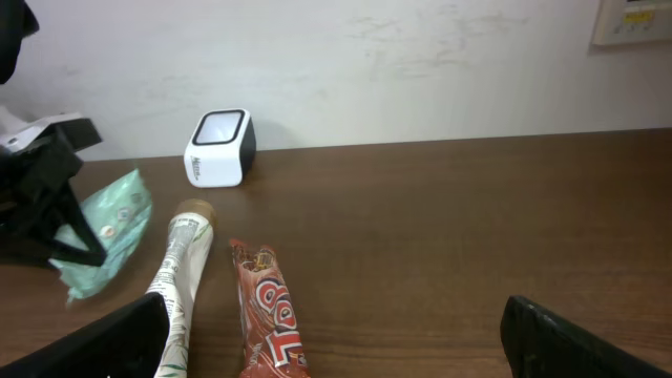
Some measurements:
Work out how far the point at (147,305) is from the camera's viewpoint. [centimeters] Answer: 8.6 cm
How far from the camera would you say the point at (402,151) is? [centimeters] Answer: 58.2 cm
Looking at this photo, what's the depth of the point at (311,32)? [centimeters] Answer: 54.2 cm
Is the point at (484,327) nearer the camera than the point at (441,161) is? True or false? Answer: True
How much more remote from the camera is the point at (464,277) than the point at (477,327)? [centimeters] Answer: 4.7 cm
